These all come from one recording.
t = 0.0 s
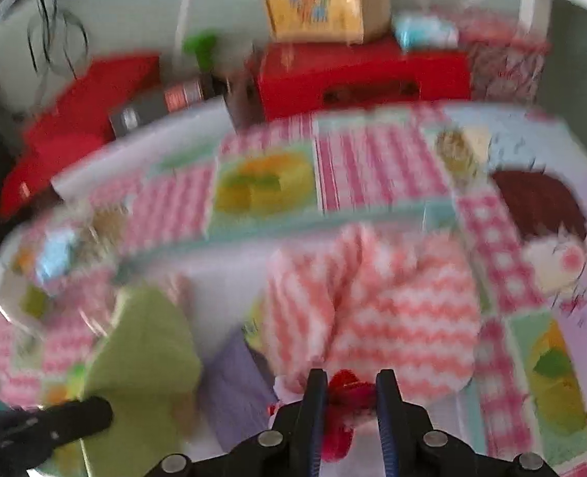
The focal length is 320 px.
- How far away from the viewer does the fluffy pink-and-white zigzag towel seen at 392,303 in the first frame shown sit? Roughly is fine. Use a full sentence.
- The fluffy pink-and-white zigzag towel seen at 392,303 in the first frame shown sits 19 cm from the camera.
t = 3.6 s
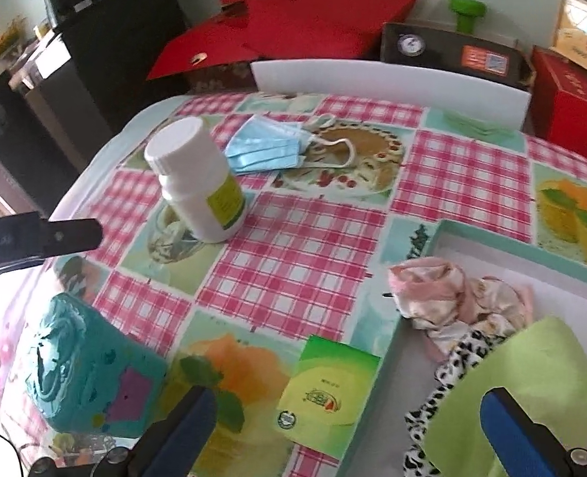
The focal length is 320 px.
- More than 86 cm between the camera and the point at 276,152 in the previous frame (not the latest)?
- no
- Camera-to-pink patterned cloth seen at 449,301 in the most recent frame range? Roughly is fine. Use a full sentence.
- The camera is separated from the pink patterned cloth seen at 449,301 in the most recent frame by 16 cm.
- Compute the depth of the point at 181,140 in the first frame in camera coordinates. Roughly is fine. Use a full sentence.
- The photo places the point at 181,140 in the first frame at a depth of 47 cm.
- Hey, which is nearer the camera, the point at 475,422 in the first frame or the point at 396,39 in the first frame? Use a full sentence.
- Looking at the point at 475,422 in the first frame and the point at 396,39 in the first frame, what sits nearer the lens is the point at 475,422 in the first frame.
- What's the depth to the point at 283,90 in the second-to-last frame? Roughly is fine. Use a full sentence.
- Seen from the camera, the point at 283,90 in the second-to-last frame lies at a depth of 45 cm.
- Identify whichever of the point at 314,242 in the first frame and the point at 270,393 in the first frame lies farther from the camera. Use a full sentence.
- Between the point at 270,393 in the first frame and the point at 314,242 in the first frame, the one that lies farther from the camera is the point at 314,242 in the first frame.
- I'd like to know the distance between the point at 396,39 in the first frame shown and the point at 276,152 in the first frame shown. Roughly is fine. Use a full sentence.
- The point at 396,39 in the first frame shown and the point at 276,152 in the first frame shown are 33 cm apart.
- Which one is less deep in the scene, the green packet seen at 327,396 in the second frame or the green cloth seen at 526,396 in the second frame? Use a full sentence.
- Between the green cloth seen at 526,396 in the second frame and the green packet seen at 327,396 in the second frame, the nearer to the camera turns out to be the green cloth.
